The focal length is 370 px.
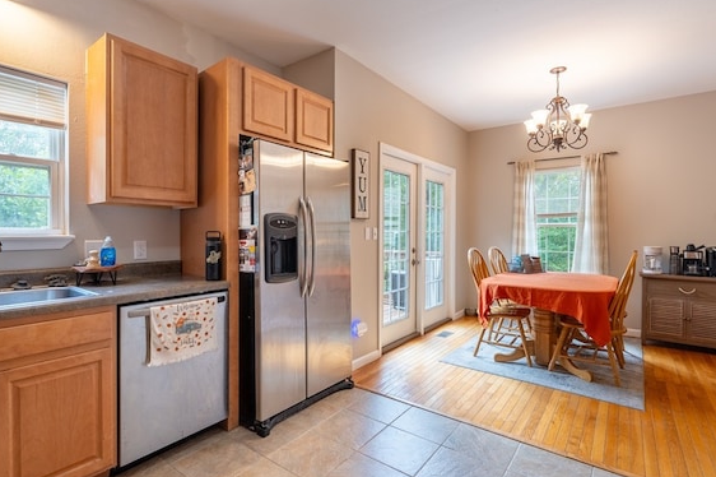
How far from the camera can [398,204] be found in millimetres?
3970

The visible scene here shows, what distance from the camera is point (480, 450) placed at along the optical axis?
2.09 metres

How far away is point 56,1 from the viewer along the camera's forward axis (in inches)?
76.6

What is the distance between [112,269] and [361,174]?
2.01 m

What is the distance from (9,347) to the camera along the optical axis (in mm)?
1371

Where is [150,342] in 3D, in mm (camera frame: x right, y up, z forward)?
(-1048, -523, 1800)

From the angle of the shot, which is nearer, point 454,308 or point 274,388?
point 274,388

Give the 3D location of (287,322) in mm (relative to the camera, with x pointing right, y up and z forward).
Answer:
(-459, -534, 2331)

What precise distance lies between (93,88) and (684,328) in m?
5.43

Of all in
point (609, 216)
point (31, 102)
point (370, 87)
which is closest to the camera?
point (31, 102)

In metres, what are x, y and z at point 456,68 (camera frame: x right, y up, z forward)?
(0.90, 1.57, 3.39)

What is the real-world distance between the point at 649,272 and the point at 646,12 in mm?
2735

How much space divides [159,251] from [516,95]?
3845 mm

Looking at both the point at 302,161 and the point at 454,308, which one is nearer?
the point at 302,161

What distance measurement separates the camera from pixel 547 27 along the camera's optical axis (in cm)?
271

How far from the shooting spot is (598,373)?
10.7 feet

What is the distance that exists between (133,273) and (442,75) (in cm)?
315

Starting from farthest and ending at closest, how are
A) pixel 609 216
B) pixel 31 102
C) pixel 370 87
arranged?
pixel 609 216 → pixel 370 87 → pixel 31 102

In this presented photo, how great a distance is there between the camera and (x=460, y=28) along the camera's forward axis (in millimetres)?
2714

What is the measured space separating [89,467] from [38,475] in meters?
0.19

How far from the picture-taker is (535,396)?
279 cm

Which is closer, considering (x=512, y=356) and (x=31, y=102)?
(x=31, y=102)

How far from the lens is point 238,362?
2250 mm
